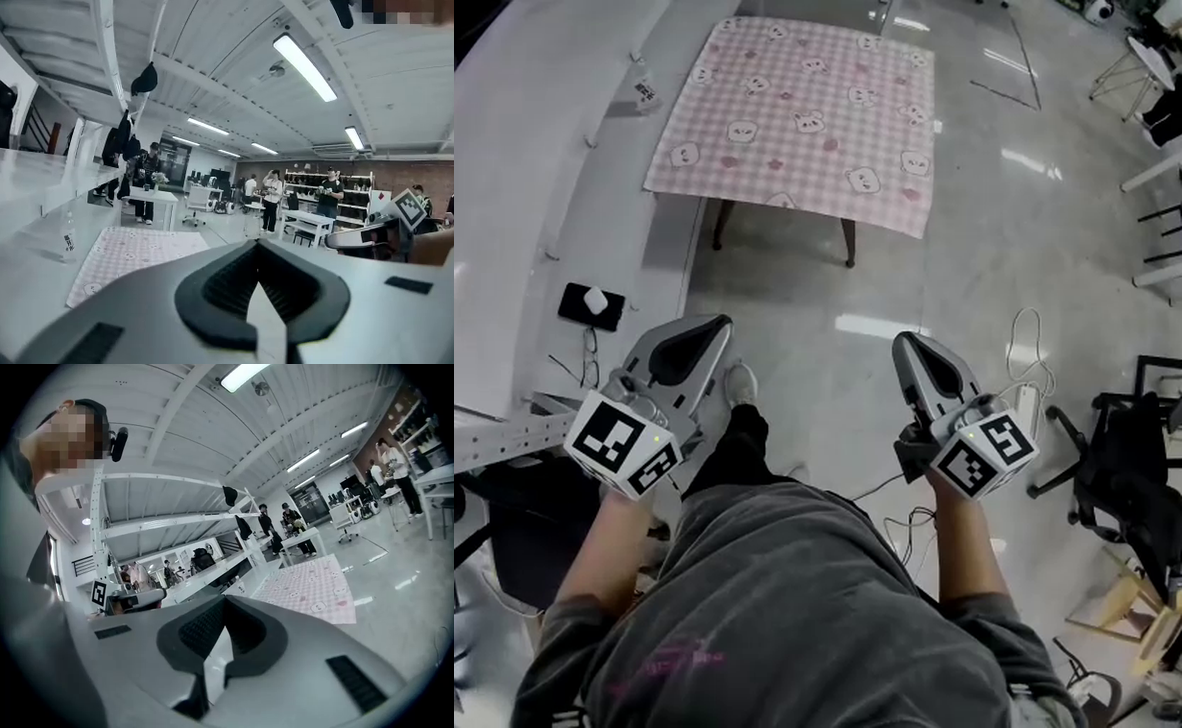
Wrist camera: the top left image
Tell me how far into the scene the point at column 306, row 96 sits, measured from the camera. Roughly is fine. 203 centimeters
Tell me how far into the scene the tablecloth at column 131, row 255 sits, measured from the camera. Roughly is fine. 70 centimeters
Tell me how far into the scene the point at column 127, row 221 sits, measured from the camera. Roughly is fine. 254 centimeters
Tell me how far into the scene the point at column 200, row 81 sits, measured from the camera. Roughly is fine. 221 centimeters
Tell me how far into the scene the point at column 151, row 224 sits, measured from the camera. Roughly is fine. 274 centimeters
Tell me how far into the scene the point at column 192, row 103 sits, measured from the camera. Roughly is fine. 332 centimeters
